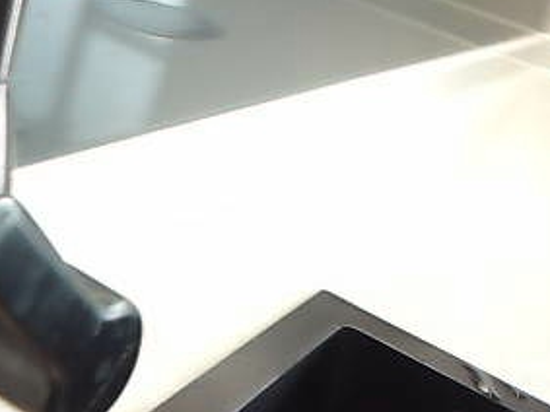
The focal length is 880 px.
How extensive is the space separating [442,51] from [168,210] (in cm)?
51.8

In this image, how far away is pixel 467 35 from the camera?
1025 mm

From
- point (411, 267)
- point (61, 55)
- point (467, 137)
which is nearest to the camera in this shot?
point (61, 55)

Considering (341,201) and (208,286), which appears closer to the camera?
(208,286)

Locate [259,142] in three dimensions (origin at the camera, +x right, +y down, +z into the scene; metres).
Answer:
(-0.011, -0.045, 0.627)

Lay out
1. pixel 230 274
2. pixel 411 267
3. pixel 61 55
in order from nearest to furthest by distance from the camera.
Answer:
pixel 61 55, pixel 230 274, pixel 411 267

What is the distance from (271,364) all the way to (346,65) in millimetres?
400

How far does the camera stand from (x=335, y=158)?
0.74 meters

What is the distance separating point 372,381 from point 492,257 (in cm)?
20.3

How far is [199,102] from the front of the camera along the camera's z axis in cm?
58.2

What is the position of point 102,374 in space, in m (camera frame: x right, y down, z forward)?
(-0.051, 0.049, 0.263)

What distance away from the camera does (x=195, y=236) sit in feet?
1.77

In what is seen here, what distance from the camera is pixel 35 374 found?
0.837 ft

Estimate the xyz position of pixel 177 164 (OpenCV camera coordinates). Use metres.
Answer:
(-0.059, -0.025, 0.538)

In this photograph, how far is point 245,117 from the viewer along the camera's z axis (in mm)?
606

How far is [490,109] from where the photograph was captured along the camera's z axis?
1063 mm

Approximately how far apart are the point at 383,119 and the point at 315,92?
0.15 m

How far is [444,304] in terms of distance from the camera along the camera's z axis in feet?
1.80

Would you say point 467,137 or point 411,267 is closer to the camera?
point 411,267

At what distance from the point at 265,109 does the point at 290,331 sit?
21.8cm

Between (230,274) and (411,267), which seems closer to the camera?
(230,274)

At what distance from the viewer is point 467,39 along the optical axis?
3.388 ft

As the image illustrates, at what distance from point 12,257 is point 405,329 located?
0.30m
